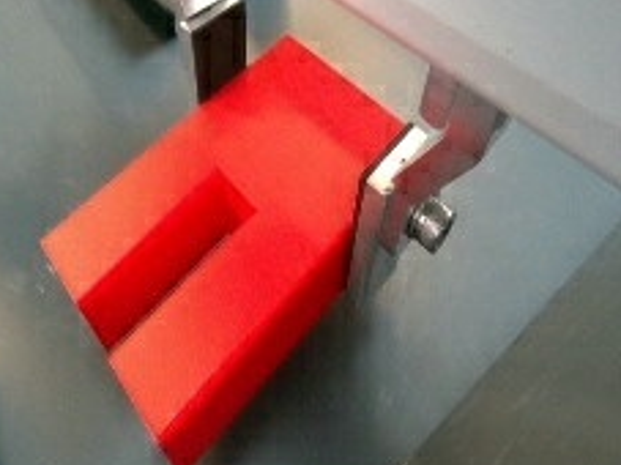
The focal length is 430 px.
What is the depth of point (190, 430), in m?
0.109
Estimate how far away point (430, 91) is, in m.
0.104
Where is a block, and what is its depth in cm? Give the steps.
Location: (222, 296)
Edge pixels: (110, 360), (371, 99)
Size in the image = √((371 − 110)² + (360 − 99)²) = 369 px
Physical size ≈ 10.6 cm
Distance = focal length × physical size ÷ size in the image = 430 × 10.6 ÷ 369 = 12.4 cm
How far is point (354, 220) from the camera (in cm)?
12.4
